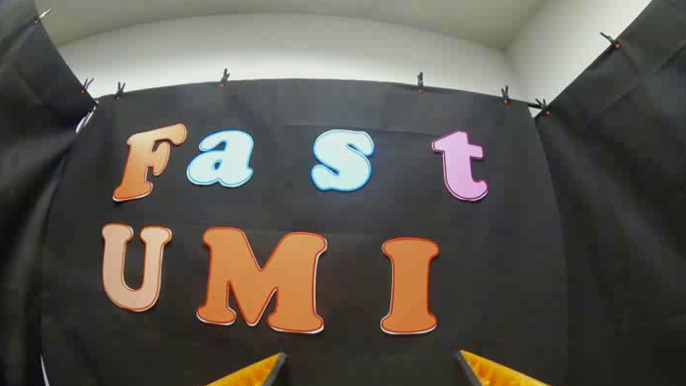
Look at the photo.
The depth of the spot at (452, 336) is 0.71 meters.
The spot at (342, 4) lies at roughly 1.99 meters from the camera.
Seen from the camera, the spot at (132, 154) lies at a depth of 1.01 meters.
Along the camera's viewing axis, the spot at (543, 135) is 1.09 meters out.
Measured in 3D, the distance from the spot at (324, 379) to the spot at (235, 159) is 0.76 meters.
Seen from the camera, the spot at (235, 159) lies at a depth of 0.96 meters.
